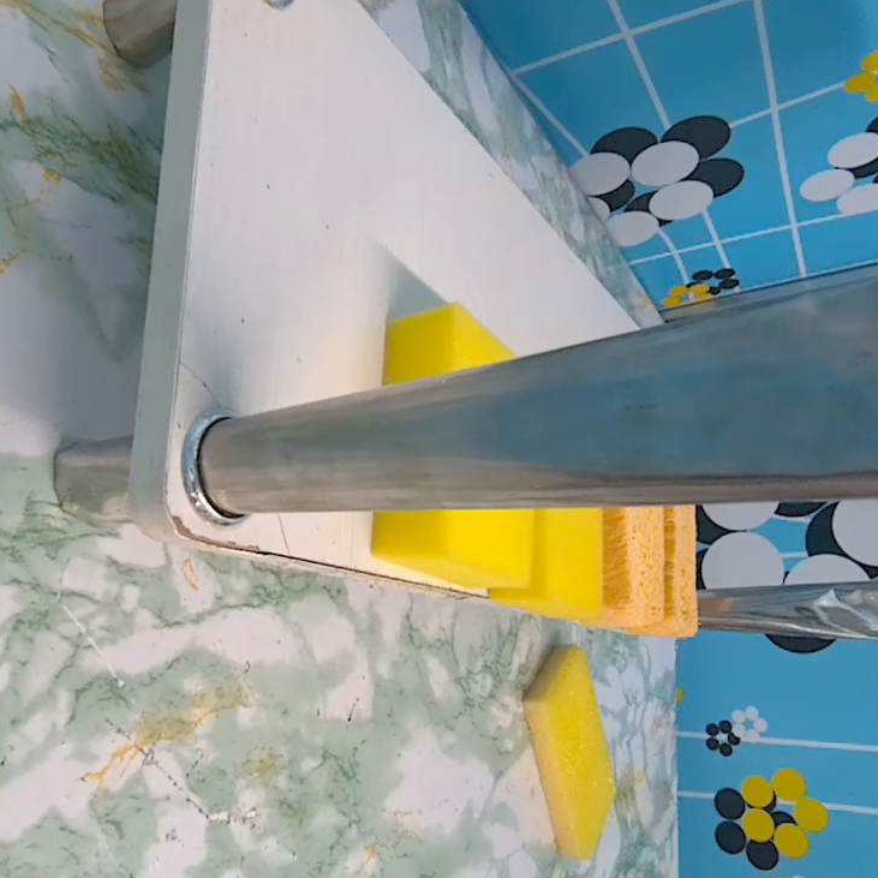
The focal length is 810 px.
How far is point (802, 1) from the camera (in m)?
0.557
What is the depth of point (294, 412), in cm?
20.4
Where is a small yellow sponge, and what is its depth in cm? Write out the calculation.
Location: (563, 704)
Edge pixels: (548, 653), (595, 852)
Size in the image = √((595 - 548)² + (852 - 653)²) = 204 px
Real size ≈ 13.4 cm
Distance from the camera = focal length · real size / size in the image = 810 · 13.4 / 204 = 53.2 cm
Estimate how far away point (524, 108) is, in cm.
59.7
